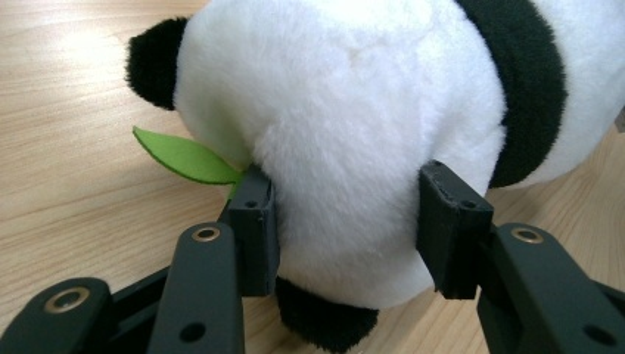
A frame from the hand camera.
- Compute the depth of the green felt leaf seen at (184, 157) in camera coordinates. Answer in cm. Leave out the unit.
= 10.1
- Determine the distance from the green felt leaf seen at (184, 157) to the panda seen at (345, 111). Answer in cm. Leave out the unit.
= 5.4
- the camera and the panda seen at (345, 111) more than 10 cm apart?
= No
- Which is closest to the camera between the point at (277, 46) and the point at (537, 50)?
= point at (277, 46)
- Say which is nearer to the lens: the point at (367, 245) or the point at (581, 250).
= point at (367, 245)
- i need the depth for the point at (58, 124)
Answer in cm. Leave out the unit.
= 15.4
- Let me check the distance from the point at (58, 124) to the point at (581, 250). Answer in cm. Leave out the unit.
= 32.1
